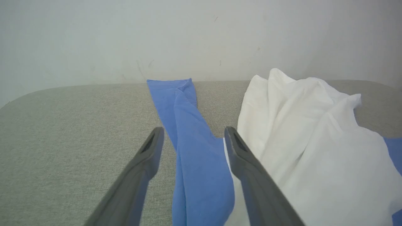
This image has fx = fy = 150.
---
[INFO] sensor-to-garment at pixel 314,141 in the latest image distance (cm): 20.4
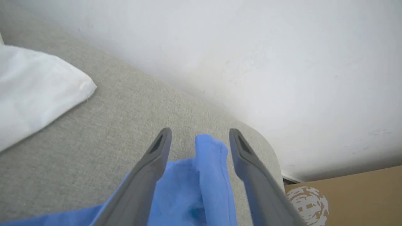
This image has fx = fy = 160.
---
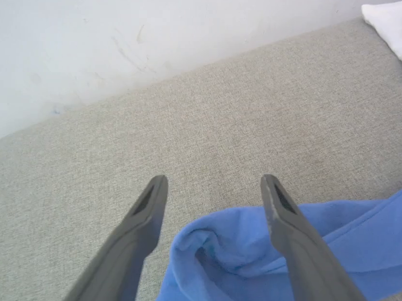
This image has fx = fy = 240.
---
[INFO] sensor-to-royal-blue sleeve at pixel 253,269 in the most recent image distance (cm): 15.6
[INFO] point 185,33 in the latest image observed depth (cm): 39.3
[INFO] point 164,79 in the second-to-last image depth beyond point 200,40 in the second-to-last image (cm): 9.2
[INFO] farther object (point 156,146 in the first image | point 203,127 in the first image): point 203,127 in the first image
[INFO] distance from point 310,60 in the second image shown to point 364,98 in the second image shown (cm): 19.0
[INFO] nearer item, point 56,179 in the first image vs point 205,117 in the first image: point 56,179 in the first image
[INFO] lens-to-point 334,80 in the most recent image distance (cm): 23.8
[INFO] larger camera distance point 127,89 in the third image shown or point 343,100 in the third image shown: point 127,89 in the third image shown
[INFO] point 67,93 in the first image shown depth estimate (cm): 33.0
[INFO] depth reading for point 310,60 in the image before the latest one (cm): 29.3
